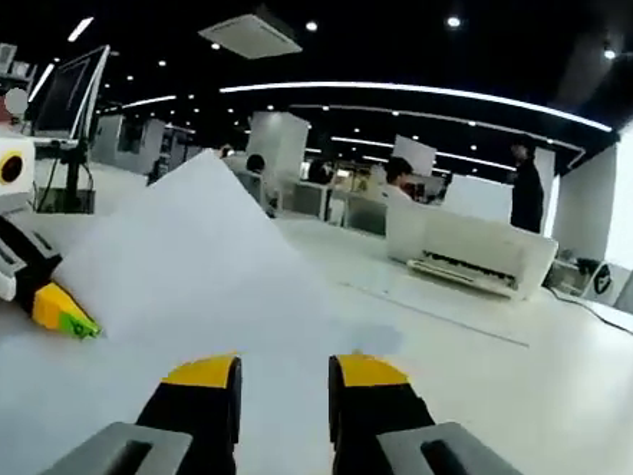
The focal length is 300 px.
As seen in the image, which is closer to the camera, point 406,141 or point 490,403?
point 490,403

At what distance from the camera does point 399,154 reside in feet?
9.796

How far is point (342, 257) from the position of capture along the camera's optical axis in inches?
24.69

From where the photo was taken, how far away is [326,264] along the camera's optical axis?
0.539 metres

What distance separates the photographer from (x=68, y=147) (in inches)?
18.30

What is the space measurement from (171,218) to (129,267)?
1.80 inches

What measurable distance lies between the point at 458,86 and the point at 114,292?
4441 mm

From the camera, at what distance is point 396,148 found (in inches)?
116.50

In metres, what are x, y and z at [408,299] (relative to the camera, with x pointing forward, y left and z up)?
(0.429, -0.137, -0.092)

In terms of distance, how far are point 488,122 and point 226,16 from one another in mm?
4171

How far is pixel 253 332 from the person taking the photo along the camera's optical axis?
0.767 feet

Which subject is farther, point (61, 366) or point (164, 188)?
point (164, 188)

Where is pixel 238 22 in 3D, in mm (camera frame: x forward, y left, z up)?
(2440, 737, 2200)

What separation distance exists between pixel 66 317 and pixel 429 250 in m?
0.707

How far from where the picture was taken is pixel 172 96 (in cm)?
428.6

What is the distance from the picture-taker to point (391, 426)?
6.6 centimetres

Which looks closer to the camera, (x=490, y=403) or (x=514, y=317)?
(x=490, y=403)
